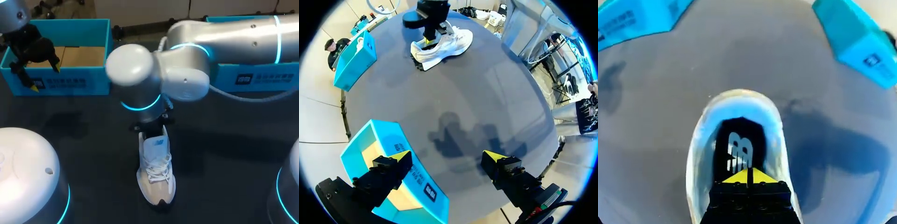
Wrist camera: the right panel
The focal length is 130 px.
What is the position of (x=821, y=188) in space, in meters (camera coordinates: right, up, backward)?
(0.138, -0.140, -0.182)

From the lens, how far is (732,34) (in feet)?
0.758

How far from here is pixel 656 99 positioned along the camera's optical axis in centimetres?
17.6

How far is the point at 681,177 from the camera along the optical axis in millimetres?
155

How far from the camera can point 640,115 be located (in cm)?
16.5

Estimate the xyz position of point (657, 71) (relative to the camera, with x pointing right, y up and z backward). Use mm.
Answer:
(-162, 76, -187)

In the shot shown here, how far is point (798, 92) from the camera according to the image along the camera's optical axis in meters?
0.219

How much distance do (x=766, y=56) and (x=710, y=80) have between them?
0.369 feet

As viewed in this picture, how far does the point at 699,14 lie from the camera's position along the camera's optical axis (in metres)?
0.237

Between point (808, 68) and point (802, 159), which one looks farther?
point (808, 68)

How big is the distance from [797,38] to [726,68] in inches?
7.55

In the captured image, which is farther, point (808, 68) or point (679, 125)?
point (808, 68)

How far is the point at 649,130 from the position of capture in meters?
0.163

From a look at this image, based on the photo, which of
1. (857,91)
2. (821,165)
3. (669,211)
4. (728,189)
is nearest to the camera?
(728,189)

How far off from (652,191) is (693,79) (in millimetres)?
197

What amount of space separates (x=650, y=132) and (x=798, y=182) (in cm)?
25.1

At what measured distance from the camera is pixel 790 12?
0.296 meters

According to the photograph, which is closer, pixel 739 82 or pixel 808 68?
pixel 739 82

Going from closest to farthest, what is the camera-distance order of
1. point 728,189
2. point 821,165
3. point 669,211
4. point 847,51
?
point 728,189, point 669,211, point 821,165, point 847,51

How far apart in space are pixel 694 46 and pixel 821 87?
0.858 ft

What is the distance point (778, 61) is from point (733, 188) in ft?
0.734

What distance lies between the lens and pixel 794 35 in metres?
0.262

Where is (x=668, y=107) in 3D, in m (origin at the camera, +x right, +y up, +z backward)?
(-0.122, 0.009, -0.177)
